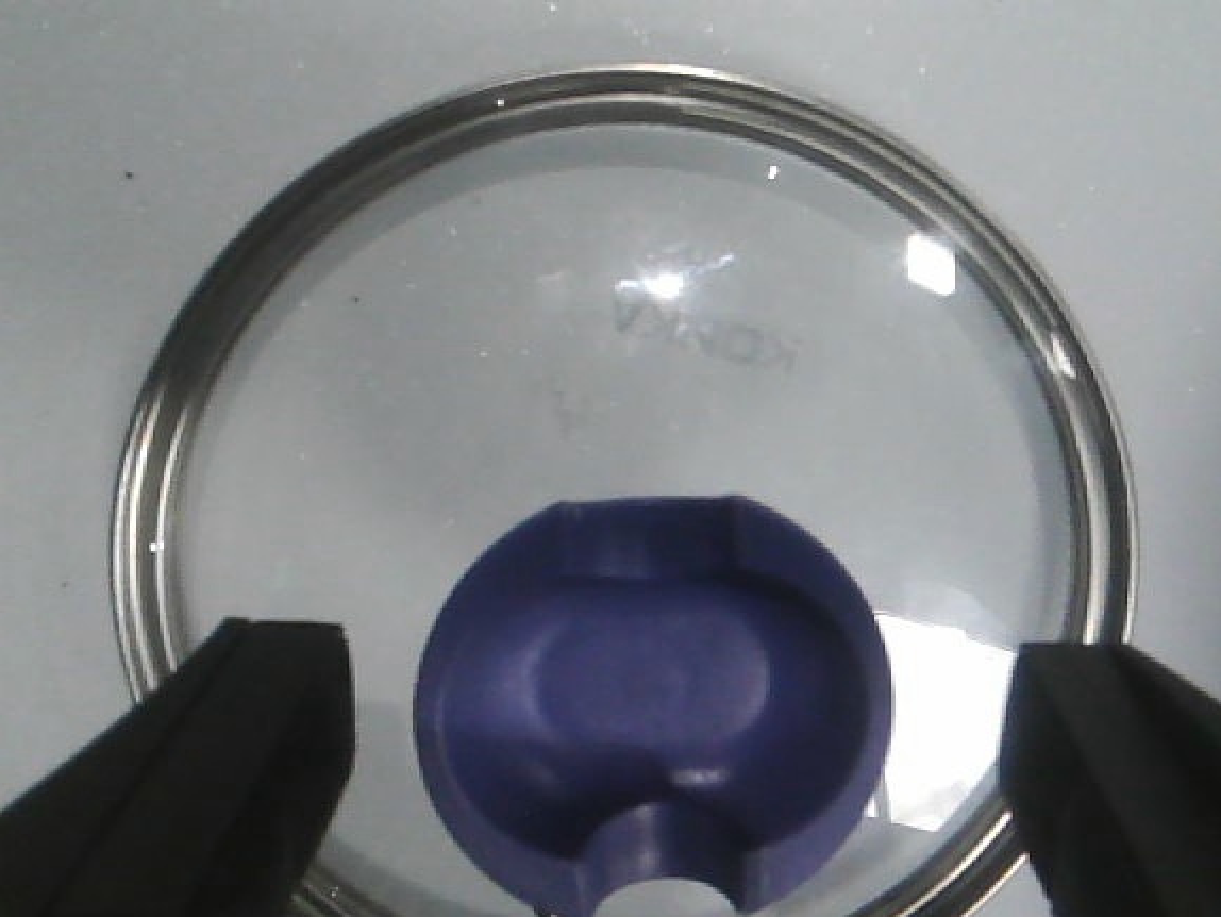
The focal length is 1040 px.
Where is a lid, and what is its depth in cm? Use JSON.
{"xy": [605, 281], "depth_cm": 18.2}
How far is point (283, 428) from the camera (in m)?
0.18
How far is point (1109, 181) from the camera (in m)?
0.18
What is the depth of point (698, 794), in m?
0.14
